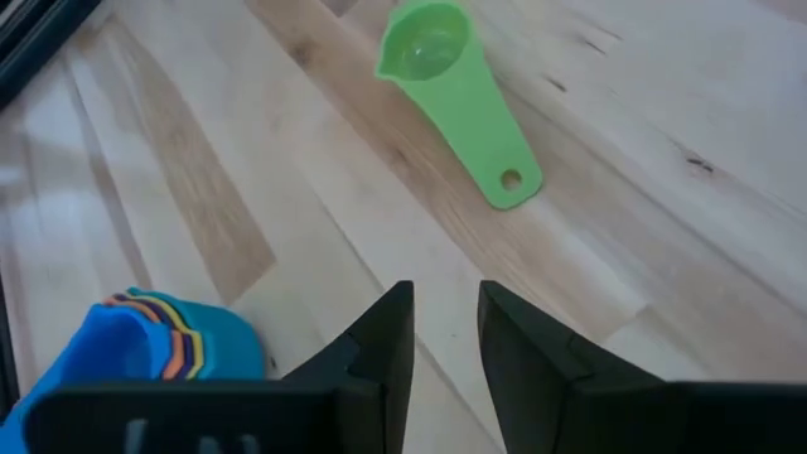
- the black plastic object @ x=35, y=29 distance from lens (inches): 16.8
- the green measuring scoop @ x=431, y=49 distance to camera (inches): 9.3
